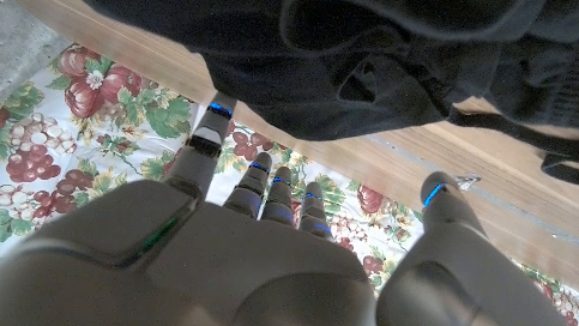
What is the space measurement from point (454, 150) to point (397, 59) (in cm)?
15.6

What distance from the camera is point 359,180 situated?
51.0 cm

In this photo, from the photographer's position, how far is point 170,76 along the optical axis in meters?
0.432

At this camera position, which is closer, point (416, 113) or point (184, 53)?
point (416, 113)

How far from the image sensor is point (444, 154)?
0.243m

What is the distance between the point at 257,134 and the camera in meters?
0.547

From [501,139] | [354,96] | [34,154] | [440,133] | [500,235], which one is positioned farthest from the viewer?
[34,154]

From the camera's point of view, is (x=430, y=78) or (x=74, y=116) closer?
(x=430, y=78)

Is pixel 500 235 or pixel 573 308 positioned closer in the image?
pixel 500 235

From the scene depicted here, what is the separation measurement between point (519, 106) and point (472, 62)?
0.030m

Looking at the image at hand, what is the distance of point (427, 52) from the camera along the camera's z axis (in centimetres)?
8.6

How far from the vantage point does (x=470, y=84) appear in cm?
8.9

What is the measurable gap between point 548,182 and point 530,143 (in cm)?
8.6

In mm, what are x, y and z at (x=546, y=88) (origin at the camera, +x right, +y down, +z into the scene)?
(89, -24, 82)

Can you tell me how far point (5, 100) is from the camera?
1.562 feet

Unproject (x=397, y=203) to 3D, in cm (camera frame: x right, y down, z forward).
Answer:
(23.5, 8.0, 55.3)

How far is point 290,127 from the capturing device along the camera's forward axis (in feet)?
0.621

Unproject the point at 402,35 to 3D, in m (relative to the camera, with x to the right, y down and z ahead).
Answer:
(0.038, -0.040, 0.084)

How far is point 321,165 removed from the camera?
53.1 cm

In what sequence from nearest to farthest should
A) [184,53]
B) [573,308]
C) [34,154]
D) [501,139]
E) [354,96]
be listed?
[354,96] < [501,139] < [184,53] < [34,154] < [573,308]

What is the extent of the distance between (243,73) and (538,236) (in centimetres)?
44.2

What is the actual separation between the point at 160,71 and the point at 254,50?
0.390 metres

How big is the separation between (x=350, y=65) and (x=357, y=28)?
3.0 centimetres
